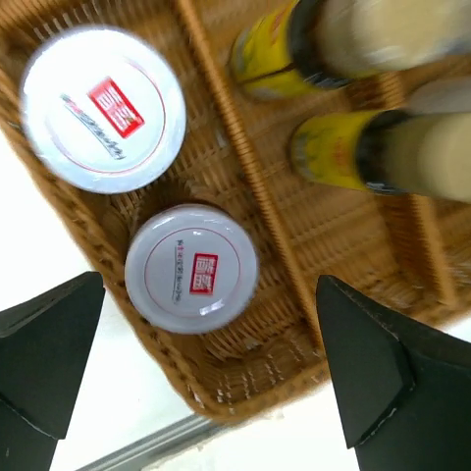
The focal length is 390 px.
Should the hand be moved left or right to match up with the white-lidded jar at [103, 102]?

left

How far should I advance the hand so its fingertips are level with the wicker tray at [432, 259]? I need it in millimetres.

65

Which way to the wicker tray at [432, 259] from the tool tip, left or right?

right

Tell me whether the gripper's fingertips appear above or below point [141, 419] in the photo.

above

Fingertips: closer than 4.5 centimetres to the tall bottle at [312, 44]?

no

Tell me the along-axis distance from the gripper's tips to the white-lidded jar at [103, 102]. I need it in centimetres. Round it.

5

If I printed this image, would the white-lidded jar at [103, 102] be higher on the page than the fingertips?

yes

